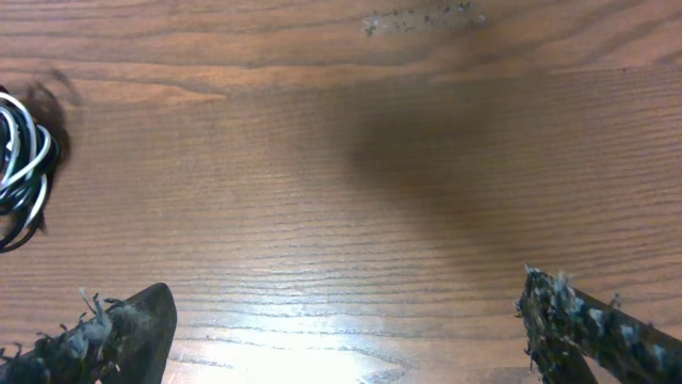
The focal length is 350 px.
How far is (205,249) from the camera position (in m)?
0.226

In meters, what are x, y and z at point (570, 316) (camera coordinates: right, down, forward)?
(0.052, 0.028, 0.077)

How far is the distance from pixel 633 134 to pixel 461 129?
10.6cm

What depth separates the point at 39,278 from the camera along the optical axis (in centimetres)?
23.2

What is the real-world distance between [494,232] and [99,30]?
30.8 cm

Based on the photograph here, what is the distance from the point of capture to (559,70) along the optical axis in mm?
222

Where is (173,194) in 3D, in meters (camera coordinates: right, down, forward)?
(-0.111, 0.003, 0.232)

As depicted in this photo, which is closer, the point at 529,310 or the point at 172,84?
the point at 529,310

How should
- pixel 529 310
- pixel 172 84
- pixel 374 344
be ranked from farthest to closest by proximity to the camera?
pixel 172 84 → pixel 374 344 → pixel 529 310

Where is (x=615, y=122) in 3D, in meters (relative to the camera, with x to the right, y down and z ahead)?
(0.175, -0.043, 0.216)

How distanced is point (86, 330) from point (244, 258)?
0.158 metres

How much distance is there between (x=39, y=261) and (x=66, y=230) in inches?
1.07

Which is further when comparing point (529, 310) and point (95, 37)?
point (95, 37)

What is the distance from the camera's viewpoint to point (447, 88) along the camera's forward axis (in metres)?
0.226

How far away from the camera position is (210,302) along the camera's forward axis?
0.222m

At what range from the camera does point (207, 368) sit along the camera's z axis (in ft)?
0.714

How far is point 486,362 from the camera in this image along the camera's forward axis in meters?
0.206

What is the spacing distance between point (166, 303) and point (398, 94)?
18.7 centimetres

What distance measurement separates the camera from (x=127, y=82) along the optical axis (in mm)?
243

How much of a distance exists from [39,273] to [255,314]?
152 millimetres

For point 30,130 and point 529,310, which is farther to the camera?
point 30,130

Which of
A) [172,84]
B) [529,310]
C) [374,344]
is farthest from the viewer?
[172,84]

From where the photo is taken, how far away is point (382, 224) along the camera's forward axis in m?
0.220
